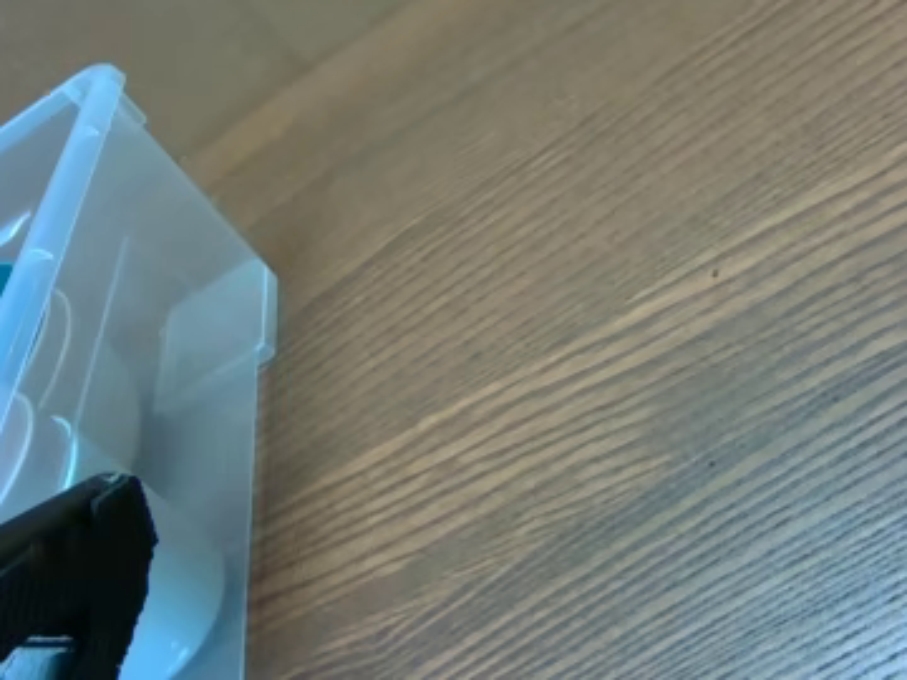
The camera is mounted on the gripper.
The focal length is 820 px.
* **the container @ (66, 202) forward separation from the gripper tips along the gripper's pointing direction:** 188 mm
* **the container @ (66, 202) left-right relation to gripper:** left
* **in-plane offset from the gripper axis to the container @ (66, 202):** 162 mm to the left and 40 mm down
